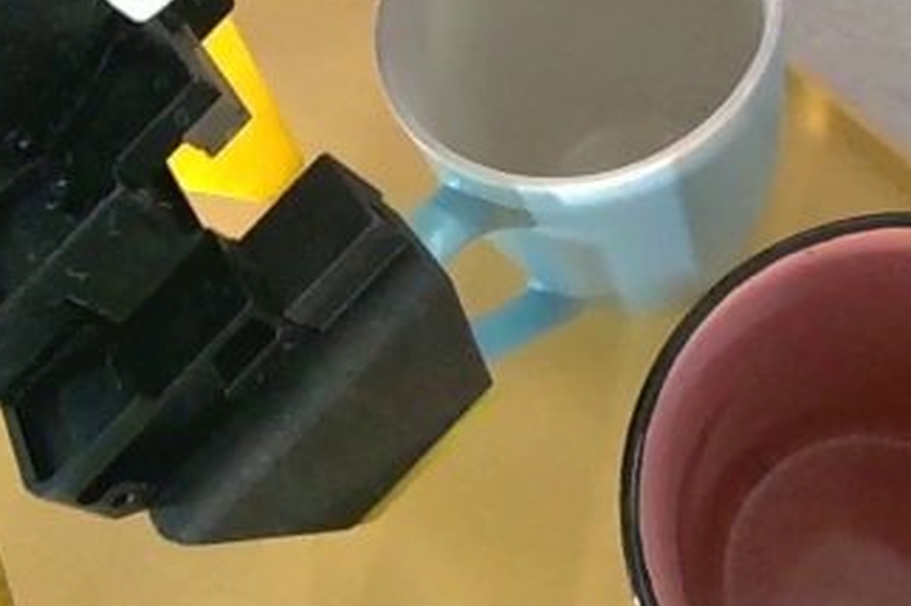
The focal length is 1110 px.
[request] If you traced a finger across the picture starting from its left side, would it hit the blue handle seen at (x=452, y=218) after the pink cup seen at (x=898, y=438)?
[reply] no
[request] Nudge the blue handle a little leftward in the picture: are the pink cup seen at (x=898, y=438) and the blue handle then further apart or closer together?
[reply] further apart
